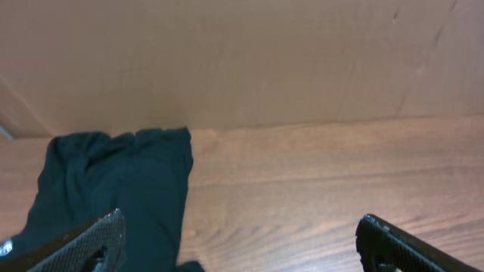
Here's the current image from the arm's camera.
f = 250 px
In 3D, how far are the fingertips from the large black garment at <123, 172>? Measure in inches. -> 16.7 in.
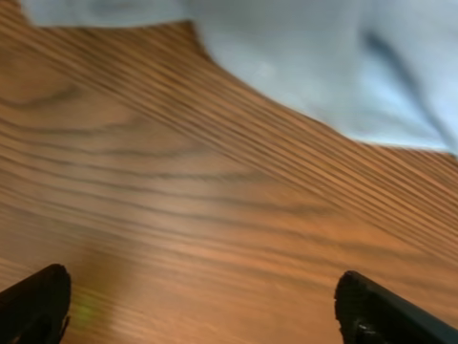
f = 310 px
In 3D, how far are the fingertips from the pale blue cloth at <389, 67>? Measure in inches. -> 4.6 in.
